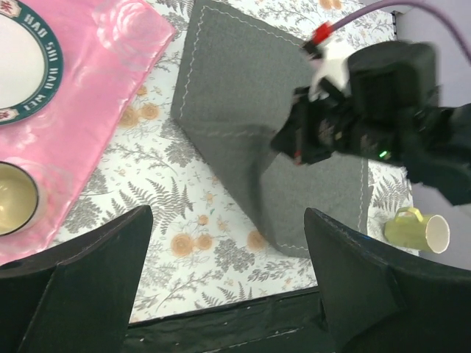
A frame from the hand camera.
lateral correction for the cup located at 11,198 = left
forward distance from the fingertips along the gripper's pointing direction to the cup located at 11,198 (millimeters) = 150
